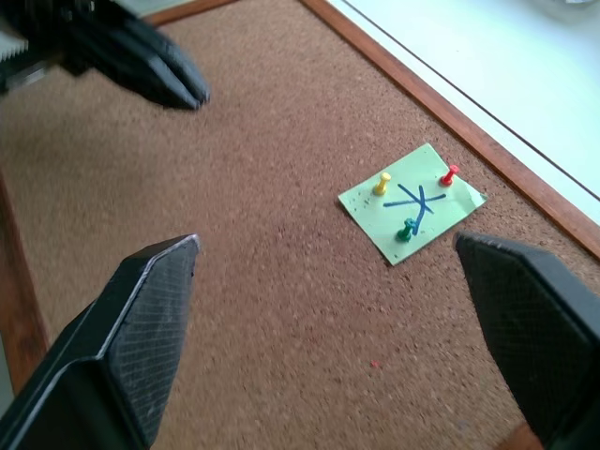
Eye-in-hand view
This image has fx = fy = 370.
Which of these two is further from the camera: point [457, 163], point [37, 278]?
point [457, 163]
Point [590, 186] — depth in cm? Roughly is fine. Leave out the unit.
23
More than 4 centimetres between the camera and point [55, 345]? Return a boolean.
True
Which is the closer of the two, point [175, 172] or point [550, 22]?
point [175, 172]
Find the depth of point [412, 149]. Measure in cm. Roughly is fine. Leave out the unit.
25
